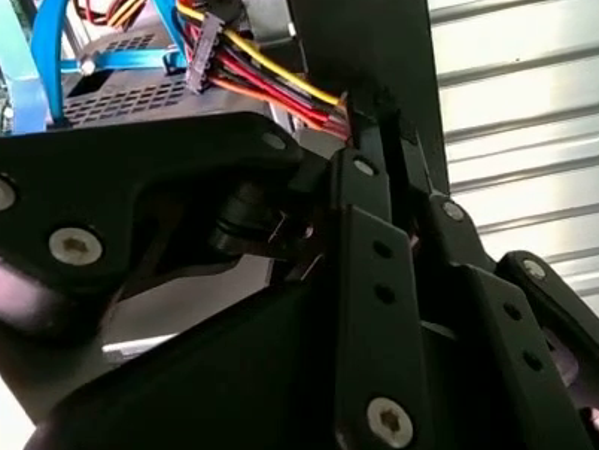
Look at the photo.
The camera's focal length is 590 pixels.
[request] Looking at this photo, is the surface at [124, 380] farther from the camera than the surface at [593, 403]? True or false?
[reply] False
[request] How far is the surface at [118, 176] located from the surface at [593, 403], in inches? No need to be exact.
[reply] 3 inches
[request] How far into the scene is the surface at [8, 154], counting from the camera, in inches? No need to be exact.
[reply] 3 inches
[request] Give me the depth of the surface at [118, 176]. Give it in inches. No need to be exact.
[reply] 3 inches
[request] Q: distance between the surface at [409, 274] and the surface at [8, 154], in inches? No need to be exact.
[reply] 2 inches
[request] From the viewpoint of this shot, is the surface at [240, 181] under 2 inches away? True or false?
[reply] False
